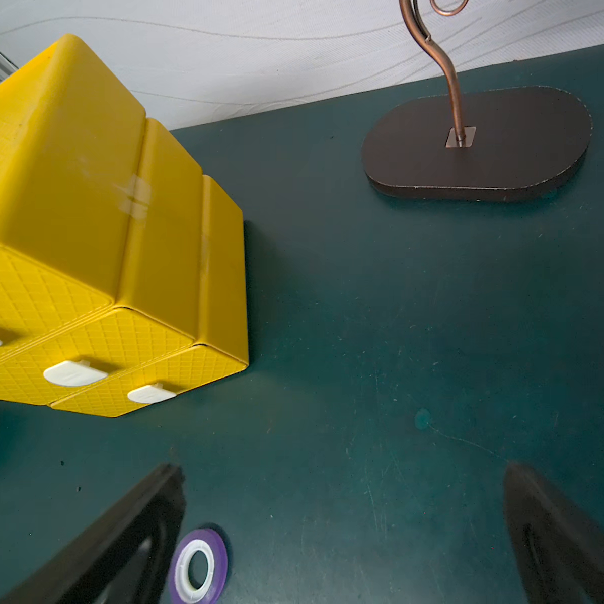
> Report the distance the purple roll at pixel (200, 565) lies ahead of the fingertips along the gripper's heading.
9.8 cm
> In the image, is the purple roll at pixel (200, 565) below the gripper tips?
yes
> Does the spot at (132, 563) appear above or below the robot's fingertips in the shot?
below
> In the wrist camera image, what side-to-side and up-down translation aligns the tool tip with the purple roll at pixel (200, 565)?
left: 11.5 cm and down: 22.8 cm
